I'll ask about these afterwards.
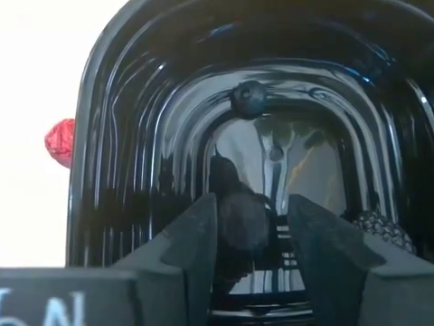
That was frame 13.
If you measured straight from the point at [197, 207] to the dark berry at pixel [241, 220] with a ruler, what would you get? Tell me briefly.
About 54 mm.

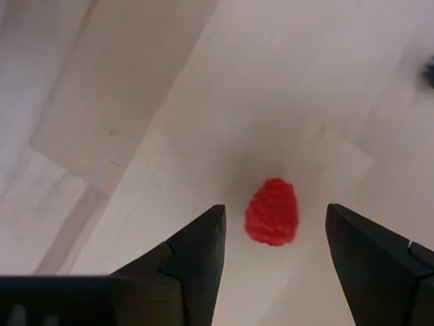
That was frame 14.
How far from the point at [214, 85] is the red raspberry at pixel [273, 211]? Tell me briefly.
Roughly 61 mm.

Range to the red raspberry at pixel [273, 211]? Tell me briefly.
Approximately 119 mm.

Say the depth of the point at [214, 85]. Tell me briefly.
Estimated at 132 mm.

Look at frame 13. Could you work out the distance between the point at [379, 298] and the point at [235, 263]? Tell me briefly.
Somewhere around 85 mm.

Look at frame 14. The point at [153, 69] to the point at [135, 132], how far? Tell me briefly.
Around 30 mm.

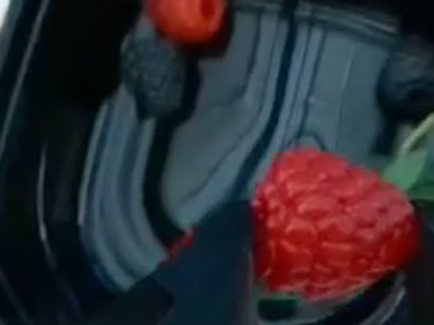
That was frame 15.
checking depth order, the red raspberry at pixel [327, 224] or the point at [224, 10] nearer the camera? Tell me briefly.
Going with the red raspberry at pixel [327, 224].

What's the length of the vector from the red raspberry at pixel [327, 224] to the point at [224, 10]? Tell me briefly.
Around 151 mm, point to point.

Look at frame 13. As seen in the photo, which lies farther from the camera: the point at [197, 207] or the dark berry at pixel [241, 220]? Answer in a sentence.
That's the dark berry at pixel [241, 220].

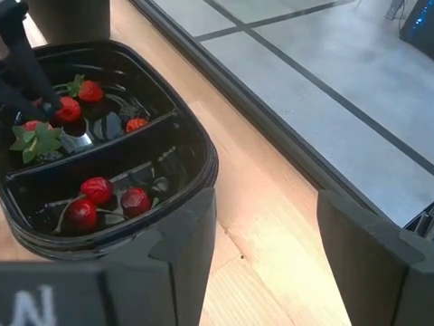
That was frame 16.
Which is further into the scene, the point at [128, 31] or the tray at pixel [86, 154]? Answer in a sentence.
I'd go with the point at [128, 31].

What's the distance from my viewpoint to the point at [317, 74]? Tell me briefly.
1924 mm.

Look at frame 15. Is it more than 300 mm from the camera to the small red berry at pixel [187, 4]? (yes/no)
No.

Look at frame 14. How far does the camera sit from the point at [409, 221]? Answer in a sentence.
The depth is 127 mm.

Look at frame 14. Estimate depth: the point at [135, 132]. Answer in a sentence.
Its depth is about 140 mm.

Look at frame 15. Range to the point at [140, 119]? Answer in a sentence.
I'd say 224 mm.

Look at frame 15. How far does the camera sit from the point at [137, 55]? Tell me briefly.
Looks like 217 mm.

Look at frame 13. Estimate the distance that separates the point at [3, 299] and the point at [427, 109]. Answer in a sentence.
My estimate is 149 mm.

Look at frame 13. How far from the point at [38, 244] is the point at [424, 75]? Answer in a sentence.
It comes to 183 mm.

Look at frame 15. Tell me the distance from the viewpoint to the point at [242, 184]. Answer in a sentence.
It's 218 mm away.

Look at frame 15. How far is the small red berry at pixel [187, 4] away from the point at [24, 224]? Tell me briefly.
approx 87 mm

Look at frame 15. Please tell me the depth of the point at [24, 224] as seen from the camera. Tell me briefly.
Around 198 mm.

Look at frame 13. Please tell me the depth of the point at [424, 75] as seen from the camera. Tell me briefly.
Maybe 119 mm.

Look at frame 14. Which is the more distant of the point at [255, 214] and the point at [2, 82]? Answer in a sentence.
The point at [2, 82] is further away.

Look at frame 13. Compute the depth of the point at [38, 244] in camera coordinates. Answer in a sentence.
It's roughly 134 mm from the lens.

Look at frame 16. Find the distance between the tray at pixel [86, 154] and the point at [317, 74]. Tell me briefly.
Best guess: 1940 mm.

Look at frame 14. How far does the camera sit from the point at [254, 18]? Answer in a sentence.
It's roughly 126 mm from the lens.

